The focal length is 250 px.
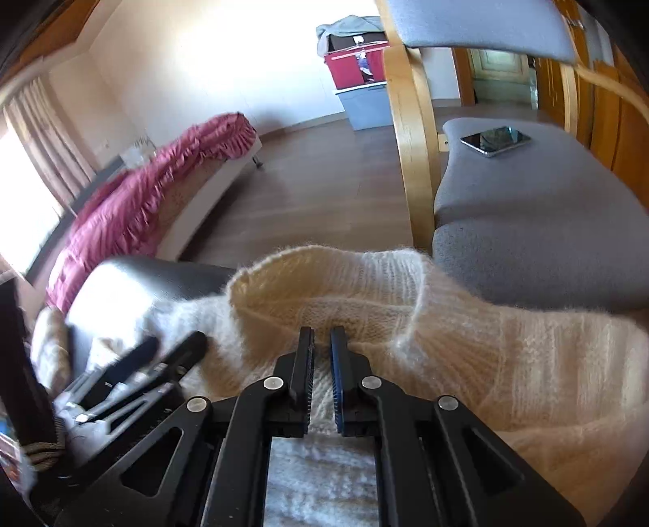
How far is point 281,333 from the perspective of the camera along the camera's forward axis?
128 millimetres

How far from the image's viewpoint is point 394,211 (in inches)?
39.89

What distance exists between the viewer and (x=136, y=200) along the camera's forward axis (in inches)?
33.92

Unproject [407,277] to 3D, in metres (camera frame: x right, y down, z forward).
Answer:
(0.047, 0.004, 0.127)

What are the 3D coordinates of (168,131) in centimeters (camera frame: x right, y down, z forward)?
(-180.4, -166.8, 222.5)

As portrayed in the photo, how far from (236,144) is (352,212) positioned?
3.038 ft

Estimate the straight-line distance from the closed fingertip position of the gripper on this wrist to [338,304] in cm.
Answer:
2.1

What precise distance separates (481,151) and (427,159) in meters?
0.190

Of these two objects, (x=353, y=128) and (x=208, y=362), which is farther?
(x=353, y=128)

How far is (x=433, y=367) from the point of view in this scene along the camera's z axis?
0.094m

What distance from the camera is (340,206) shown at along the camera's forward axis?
1.149m

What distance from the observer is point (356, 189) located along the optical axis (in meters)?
1.188

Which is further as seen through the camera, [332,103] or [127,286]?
[332,103]

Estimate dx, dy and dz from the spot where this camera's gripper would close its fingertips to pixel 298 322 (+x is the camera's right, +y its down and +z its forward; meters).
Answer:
(-0.012, -0.009, 0.000)

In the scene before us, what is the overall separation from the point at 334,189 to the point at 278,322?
47.81 inches

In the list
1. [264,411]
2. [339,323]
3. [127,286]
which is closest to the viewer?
[264,411]

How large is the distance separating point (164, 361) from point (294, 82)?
2.284 metres

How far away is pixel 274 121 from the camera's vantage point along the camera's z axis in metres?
2.033

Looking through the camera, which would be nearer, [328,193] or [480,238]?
[480,238]

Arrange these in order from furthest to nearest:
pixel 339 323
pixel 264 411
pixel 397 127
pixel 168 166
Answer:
pixel 168 166 → pixel 397 127 → pixel 339 323 → pixel 264 411

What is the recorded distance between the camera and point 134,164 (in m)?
2.122

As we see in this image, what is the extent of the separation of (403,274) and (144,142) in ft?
11.364

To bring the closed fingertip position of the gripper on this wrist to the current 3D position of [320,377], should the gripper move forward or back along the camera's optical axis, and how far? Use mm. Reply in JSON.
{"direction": "back", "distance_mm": 22}

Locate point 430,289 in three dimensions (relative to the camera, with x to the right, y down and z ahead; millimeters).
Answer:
(55, 9, 115)

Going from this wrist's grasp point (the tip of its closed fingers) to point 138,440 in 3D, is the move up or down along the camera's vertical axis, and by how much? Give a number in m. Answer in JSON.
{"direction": "down", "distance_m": 0.034}

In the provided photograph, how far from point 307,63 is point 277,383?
2.255 metres

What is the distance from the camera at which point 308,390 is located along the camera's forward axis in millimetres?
77
